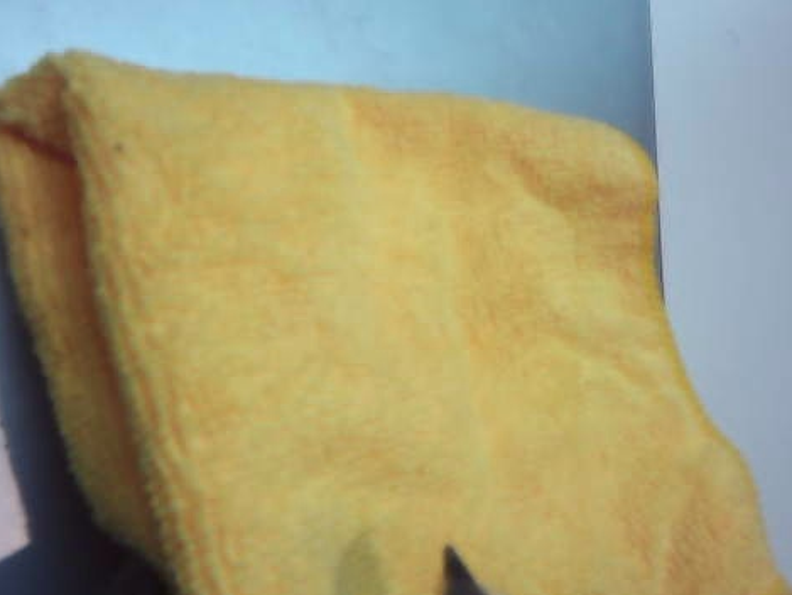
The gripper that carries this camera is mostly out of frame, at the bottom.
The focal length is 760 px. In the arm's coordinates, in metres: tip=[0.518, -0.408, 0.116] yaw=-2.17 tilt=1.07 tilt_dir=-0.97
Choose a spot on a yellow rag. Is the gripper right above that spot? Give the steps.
Yellow rag: at (352, 328)
Where the gripper would land: (264, 582)
Offset right in the picture ≈ 0.014 m
Offset up in the picture ≈ 0.041 m
Picture right, in the arm's axes = (cos(yaw), sin(yaw)) = (cos(-2.17), sin(-2.17)) = (-0.564, -0.826)
Picture up, in the arm's axes = (-sin(yaw), cos(yaw)) = (0.826, -0.564)
Move = offset right × picture right + offset up × picture up = 0.014 × (-0.564, -0.826) + 0.041 × (0.826, -0.564) = (0.026, -0.035) m
Target = tip + move = (0.518, -0.408) + (0.026, -0.035) = (0.544, -0.443) m
Length of the move = √(0.026² + (-0.035)²) = 0.044 m
Lined up (within 0.02 m)? 0.044 ≥ 0.02, so no
